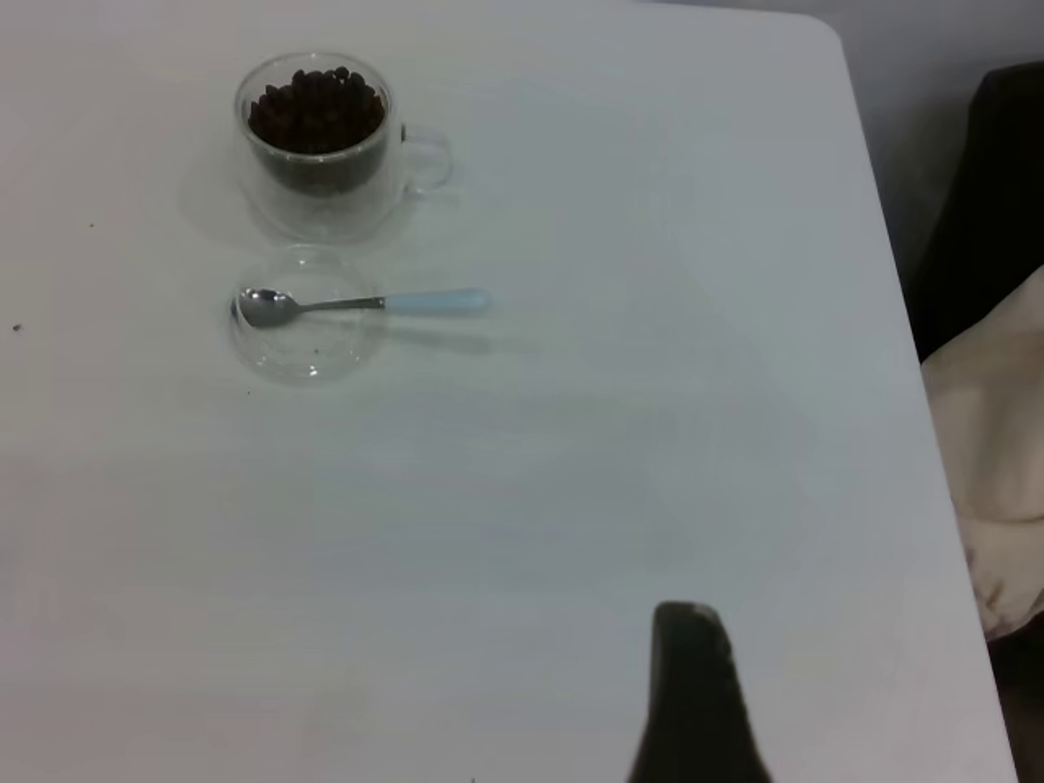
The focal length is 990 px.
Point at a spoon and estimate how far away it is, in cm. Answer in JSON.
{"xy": [266, 309], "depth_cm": 55.0}
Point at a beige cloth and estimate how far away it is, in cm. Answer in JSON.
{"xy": [984, 379], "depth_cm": 73.2}
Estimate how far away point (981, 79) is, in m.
0.877
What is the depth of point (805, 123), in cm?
66.4
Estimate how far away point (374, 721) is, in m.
0.444
